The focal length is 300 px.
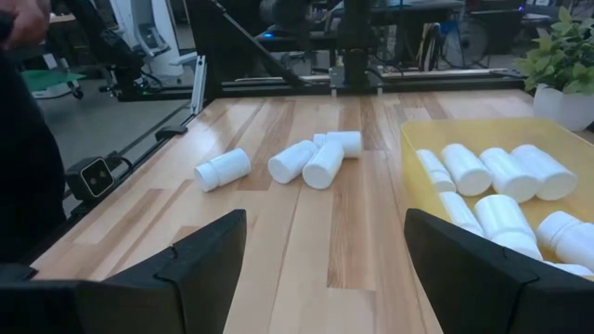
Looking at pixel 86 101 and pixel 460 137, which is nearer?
pixel 460 137

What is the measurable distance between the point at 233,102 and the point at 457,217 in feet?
1.928

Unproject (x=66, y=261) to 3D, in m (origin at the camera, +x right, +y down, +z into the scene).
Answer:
(-0.248, 0.099, 0.319)

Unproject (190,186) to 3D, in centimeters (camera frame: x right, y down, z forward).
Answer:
(-15.2, 2.6, 42.6)

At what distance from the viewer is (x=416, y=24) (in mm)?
1096

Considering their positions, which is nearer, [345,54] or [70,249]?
[70,249]

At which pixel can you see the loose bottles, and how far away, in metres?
[304,159], 0.419 metres

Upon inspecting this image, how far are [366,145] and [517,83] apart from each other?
44.8cm

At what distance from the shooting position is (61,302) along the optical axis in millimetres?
36

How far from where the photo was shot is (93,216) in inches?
15.05

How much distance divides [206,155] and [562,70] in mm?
567

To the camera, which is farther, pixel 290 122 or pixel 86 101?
pixel 86 101

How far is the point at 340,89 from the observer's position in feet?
2.368

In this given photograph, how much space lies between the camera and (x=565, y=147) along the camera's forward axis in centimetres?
35.0

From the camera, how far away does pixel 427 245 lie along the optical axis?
89 millimetres

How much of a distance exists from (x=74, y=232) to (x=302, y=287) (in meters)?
0.287

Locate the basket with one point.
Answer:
(413, 139)

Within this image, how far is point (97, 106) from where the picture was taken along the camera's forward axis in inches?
114.47

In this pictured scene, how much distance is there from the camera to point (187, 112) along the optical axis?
2.324ft
